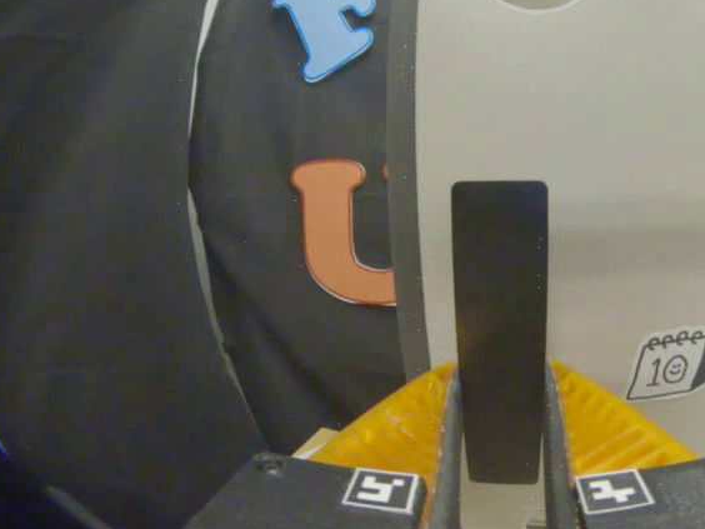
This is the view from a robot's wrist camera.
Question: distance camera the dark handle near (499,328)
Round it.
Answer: 0.12 m

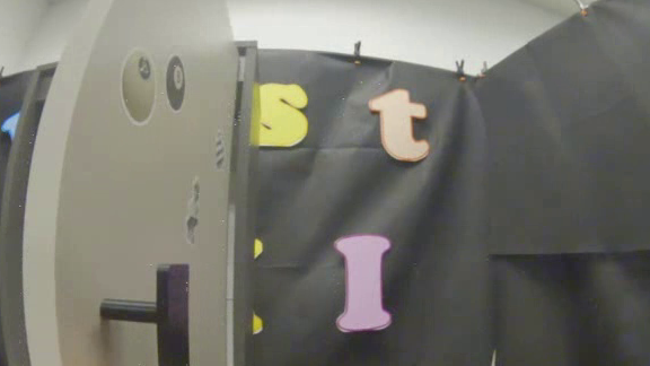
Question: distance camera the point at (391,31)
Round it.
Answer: 1.52 m

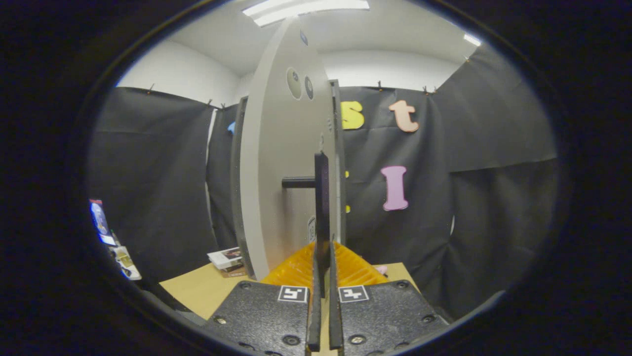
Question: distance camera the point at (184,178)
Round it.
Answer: 0.85 m

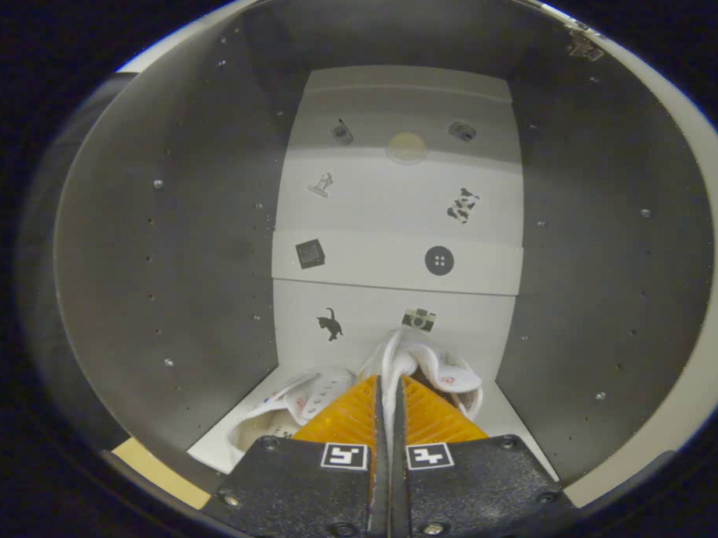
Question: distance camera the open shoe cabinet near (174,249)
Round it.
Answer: 0.17 m

